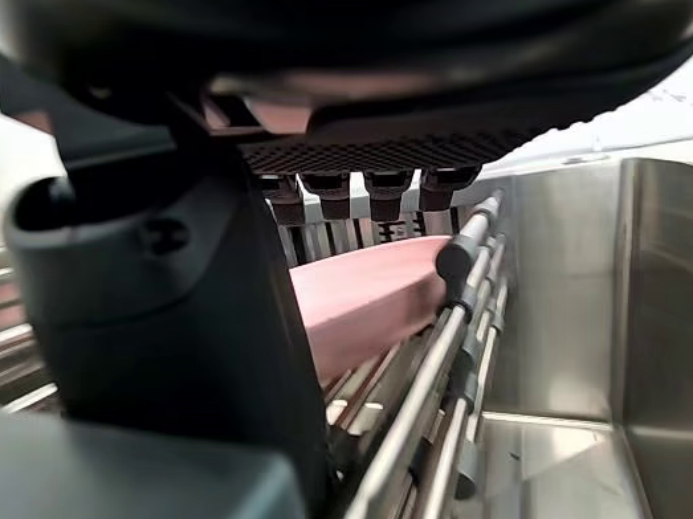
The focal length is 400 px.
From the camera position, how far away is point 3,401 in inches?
8.04

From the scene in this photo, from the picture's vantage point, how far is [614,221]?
0.940ft

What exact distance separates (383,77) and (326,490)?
66 mm

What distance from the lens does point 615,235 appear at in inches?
11.37

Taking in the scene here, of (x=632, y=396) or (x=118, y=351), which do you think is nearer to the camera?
(x=118, y=351)

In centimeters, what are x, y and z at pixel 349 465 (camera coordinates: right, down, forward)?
(0.0, 4.0, 7.4)

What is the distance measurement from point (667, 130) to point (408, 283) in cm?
36.1

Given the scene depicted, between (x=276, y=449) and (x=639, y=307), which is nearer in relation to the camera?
(x=276, y=449)

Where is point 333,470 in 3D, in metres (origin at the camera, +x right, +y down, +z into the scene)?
(-0.003, 0.039, 0.072)

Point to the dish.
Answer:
(366, 297)

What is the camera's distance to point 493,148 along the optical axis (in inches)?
3.00

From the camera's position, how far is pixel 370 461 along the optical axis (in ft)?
0.244

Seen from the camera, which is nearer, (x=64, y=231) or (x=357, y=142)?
(x=64, y=231)

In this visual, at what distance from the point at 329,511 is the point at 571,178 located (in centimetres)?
29.7

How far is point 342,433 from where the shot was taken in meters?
0.080

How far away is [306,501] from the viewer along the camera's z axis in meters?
0.059

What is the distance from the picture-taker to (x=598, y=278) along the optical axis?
302 mm

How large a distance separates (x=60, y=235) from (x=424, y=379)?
81mm
